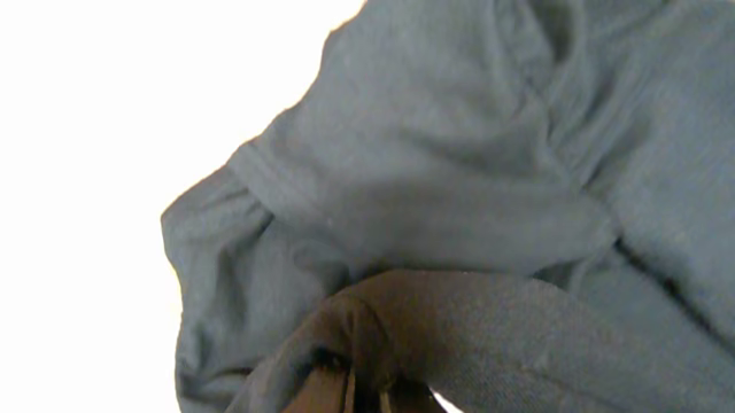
**Depth reading at pixel (x=423, y=210)?
A. 0.404 metres
B. 0.197 metres**
B

**From the camera, how far is pixel (x=97, y=51)?
A. 0.496 metres
B. 1.733 metres
C. 0.927 metres
D. 0.266 metres**
D

**quick q: pixel (x=171, y=92) farther from cam than pixel (x=635, y=208)?
A. No
B. Yes**
B

**How far does the camera sit from pixel (x=544, y=143)?
A. 0.548 metres
B. 0.114 metres
C. 0.192 metres
D. 0.325 metres**
C

**Could you tell me how far apart pixel (x=423, y=210) and pixel (x=645, y=70) really are?
A. 0.476 metres
B. 0.136 metres
C. 0.314 metres
D. 0.207 metres**
B

**Please tell me the depth of pixel (x=645, y=70) as seen from the camera.
A. 0.124 metres
B. 0.191 metres**
B

